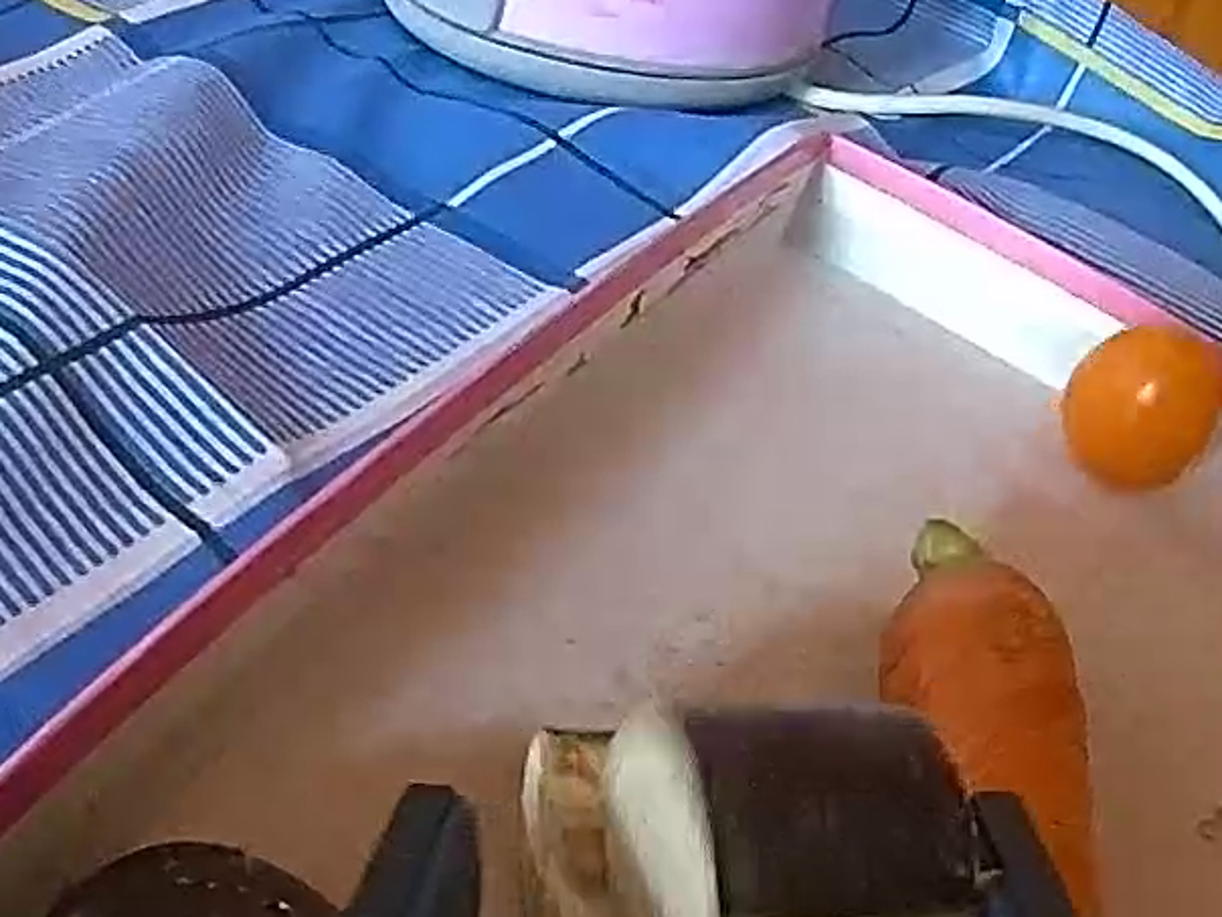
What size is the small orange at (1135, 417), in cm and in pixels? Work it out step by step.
Actual span ≈ 3.7 cm
Edges: (1103, 482), (1179, 330)
Span in pixels = √((1179 − 1103)² + (482 − 330)²) = 170 px
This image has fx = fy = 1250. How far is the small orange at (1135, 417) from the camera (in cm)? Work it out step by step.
Distance from the camera = focal length × actual span ÷ span in pixels = 1250 × 3.7 ÷ 170 = 27.2 cm
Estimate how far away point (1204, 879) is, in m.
0.188
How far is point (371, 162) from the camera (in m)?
0.280
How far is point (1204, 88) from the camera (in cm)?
45.0
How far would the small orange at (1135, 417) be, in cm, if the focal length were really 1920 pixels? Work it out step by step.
Distance from the camera = focal length × actual span ÷ span in pixels = 1920 × 3.7 ÷ 170 = 41.8 cm
